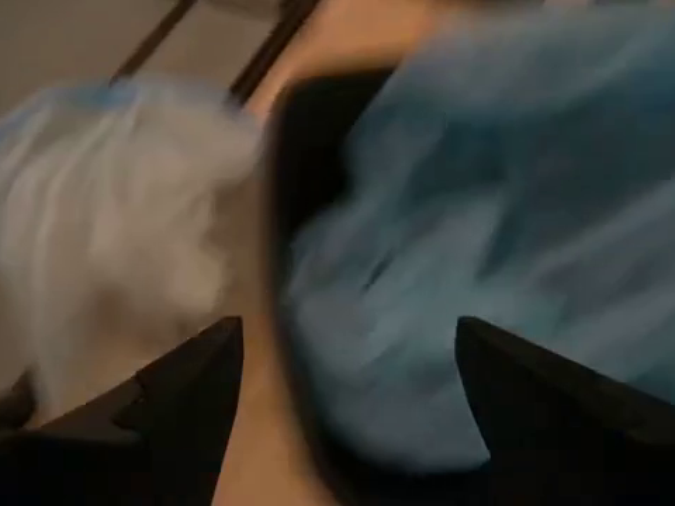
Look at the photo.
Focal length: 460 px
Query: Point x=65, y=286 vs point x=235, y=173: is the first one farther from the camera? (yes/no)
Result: no
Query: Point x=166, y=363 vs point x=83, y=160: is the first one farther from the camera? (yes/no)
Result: no
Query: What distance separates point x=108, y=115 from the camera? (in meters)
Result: 0.403 m
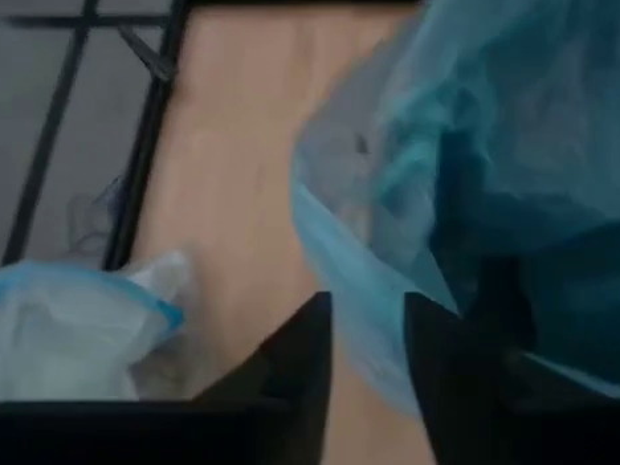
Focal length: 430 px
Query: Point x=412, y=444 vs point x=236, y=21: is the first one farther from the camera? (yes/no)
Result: no
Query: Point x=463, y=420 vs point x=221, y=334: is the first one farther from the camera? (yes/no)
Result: no
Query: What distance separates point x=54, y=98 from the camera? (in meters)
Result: 1.655 m
